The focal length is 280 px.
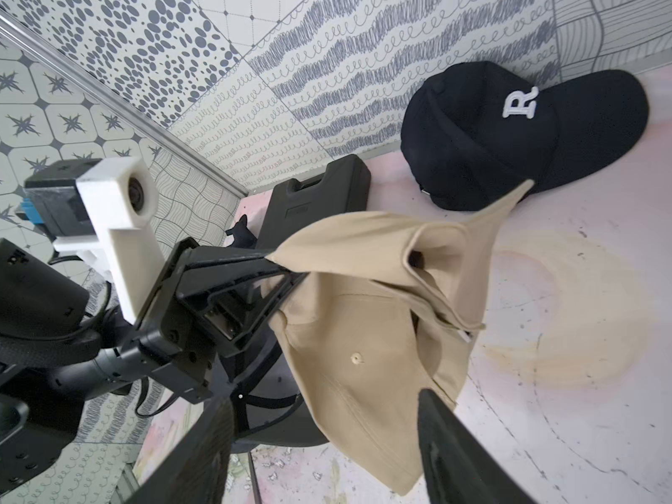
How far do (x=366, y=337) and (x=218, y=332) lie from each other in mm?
107

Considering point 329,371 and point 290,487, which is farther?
point 290,487

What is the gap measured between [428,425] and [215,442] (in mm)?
63

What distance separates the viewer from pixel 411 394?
20.6cm

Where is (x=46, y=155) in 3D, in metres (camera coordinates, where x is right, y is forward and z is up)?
(-0.624, 0.569, 0.194)

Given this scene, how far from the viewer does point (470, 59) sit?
0.403 meters

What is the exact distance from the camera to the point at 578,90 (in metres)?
0.359

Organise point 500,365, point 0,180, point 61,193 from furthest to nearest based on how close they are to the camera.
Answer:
point 0,180, point 500,365, point 61,193

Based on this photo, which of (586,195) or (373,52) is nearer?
(586,195)

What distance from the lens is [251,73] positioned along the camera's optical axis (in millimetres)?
510

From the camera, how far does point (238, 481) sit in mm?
443

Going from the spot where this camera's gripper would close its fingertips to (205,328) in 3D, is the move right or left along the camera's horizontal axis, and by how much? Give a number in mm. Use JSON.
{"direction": "left", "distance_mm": 82}

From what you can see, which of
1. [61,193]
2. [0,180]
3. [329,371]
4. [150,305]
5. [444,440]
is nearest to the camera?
[444,440]

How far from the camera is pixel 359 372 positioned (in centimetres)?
22.0

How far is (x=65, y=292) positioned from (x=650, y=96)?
1.887 ft

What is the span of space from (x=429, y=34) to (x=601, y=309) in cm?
36.5

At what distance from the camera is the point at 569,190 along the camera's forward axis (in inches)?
13.16

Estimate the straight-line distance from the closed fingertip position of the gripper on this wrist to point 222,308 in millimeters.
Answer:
117

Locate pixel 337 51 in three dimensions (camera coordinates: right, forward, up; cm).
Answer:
(0.0, 43.5, 29.3)

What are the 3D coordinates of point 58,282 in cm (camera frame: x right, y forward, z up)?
(-18.6, 17.9, -1.9)

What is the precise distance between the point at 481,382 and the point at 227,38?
59.3cm

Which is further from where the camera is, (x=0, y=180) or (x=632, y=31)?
(x=0, y=180)

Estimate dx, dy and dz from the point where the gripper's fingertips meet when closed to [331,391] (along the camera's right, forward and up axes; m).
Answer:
(0.000, 0.127, -0.052)

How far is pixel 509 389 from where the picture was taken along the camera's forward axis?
0.292 metres

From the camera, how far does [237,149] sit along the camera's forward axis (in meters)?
0.730

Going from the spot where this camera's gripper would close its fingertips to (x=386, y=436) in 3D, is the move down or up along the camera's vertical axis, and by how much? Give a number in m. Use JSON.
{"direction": "down", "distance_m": 0.075}

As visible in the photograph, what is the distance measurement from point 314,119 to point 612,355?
1.764ft
